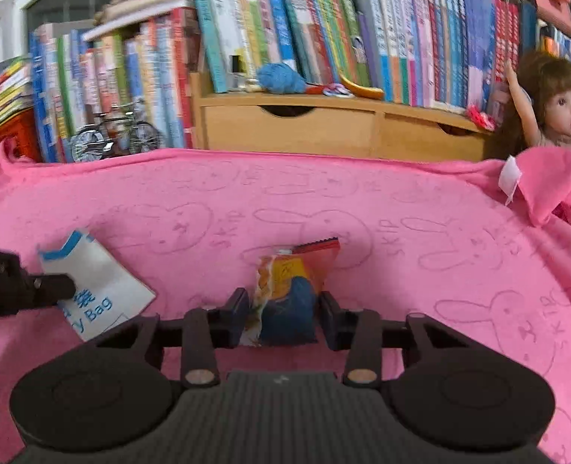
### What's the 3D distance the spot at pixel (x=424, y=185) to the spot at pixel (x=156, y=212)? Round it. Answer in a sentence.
The 3D distance between the spot at pixel (x=424, y=185) and the spot at pixel (x=156, y=212) comes to 12 inches.

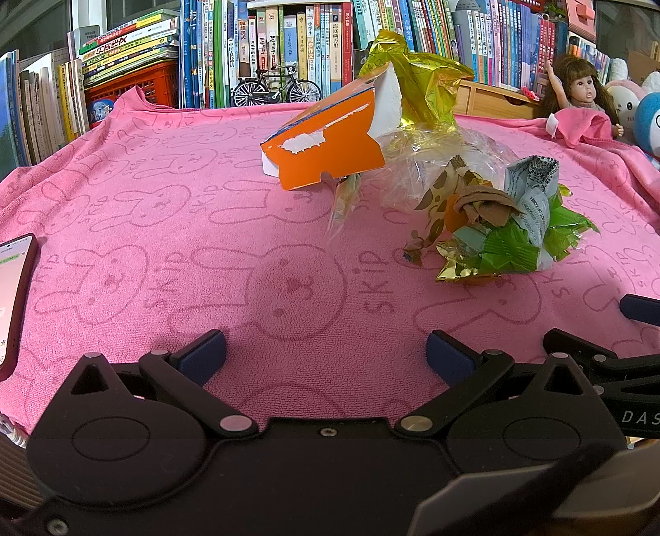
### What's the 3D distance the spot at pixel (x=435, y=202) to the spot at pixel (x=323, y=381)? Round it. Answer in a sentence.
The 3D distance between the spot at pixel (x=435, y=202) and the spot at pixel (x=323, y=381) comes to 5 inches.

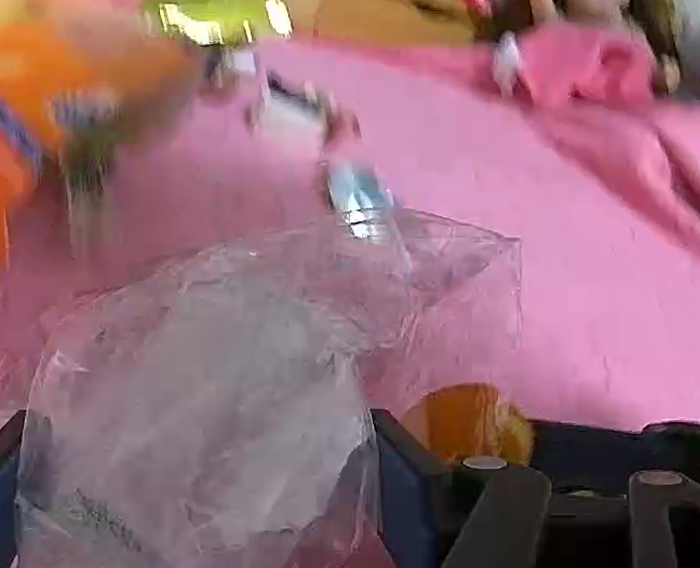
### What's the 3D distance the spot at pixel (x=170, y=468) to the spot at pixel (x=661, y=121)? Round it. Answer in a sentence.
The 3D distance between the spot at pixel (x=170, y=468) and the spot at pixel (x=661, y=121) comes to 23 inches.

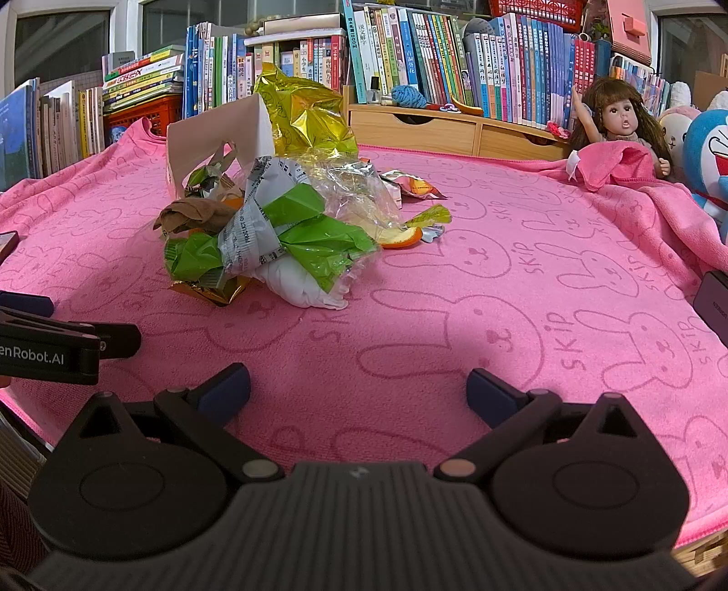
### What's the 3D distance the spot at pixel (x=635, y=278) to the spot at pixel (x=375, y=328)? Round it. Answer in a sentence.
The 3D distance between the spot at pixel (x=635, y=278) and the spot at pixel (x=375, y=328) comes to 10 inches.

